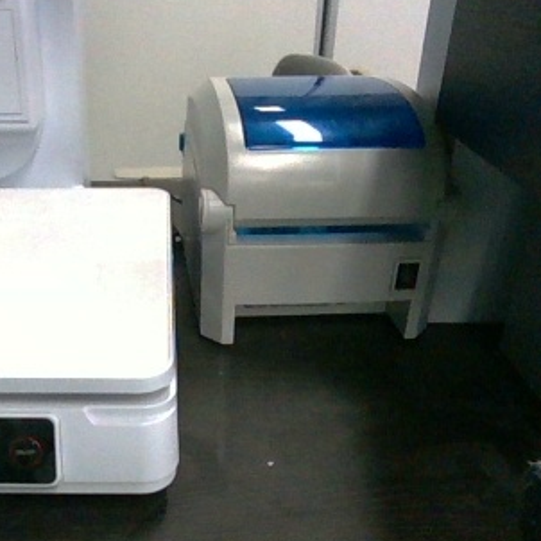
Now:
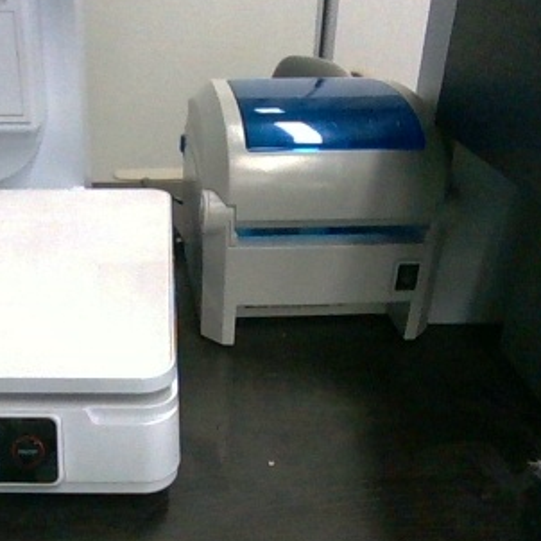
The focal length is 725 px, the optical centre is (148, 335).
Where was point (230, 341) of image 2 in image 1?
[229, 341]
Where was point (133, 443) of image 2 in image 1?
[131, 443]
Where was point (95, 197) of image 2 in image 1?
[94, 197]
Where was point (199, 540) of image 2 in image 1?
[198, 540]
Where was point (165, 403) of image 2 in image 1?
[163, 404]
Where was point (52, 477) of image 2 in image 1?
[50, 477]
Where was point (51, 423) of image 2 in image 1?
[48, 424]
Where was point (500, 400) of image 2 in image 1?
[501, 399]
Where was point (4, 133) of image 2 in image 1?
[2, 132]
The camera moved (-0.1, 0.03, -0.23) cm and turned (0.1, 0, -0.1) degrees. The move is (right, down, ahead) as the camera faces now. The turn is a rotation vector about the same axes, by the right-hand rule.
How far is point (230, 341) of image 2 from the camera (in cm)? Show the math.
Match in image 1: (229, 341)
Lens distortion: small
Corrected for the turn = (229, 341) rotated by (-0.1, 0, 0.1) degrees = (229, 342)
Parallax in x = 229 − 230 = -1 px, too small to triangulate
Estimated depth ≈ 53.6 cm
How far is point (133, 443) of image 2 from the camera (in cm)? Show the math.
Match in image 1: (131, 443)
Lens distortion: small
Corrected for the turn = (131, 443) rotated by (-0.1, 0, 0.1) degrees = (131, 444)
Parallax in x = 131 − 133 = -2 px, too small to triangulate
Estimated depth ≈ 39.2 cm
